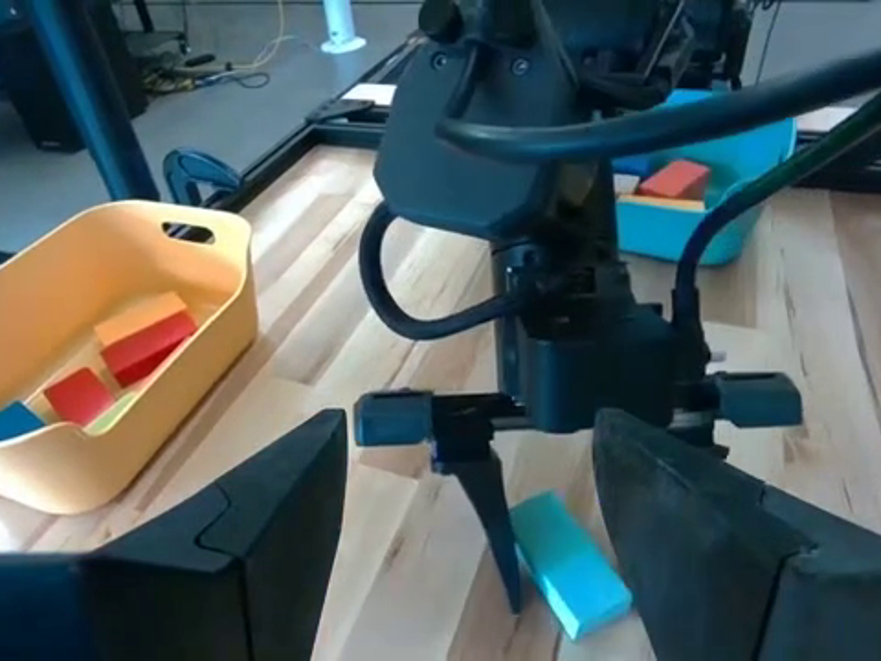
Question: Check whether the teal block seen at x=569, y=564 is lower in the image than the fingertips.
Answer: Yes.

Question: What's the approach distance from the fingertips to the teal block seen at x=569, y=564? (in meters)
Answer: Approx. 0.115 m.

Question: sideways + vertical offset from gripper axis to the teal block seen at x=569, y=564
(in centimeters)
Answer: Move 5.4 cm right and 12.8 cm down.

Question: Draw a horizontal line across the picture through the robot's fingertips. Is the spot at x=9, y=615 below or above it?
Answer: The spot at x=9, y=615 appears below the robot's fingertips in the picture.

